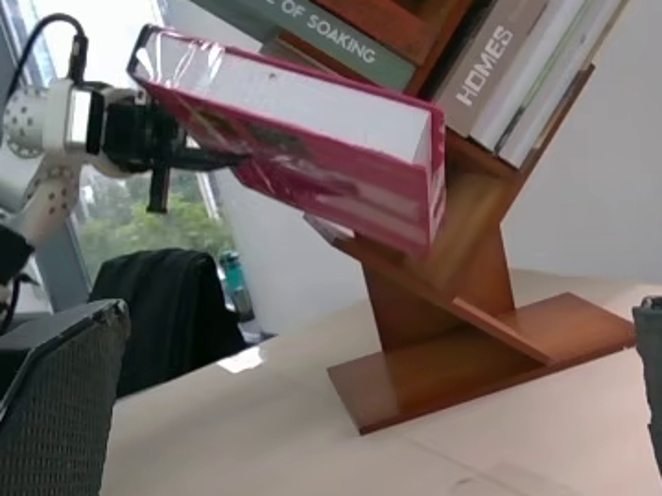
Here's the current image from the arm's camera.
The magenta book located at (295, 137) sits 40 cm from the camera.
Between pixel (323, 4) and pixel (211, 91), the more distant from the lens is pixel (323, 4).
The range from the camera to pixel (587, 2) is 55 cm.
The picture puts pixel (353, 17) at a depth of 51 cm.
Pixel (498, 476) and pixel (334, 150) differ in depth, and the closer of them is pixel (334, 150).
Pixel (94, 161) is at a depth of 55 cm.
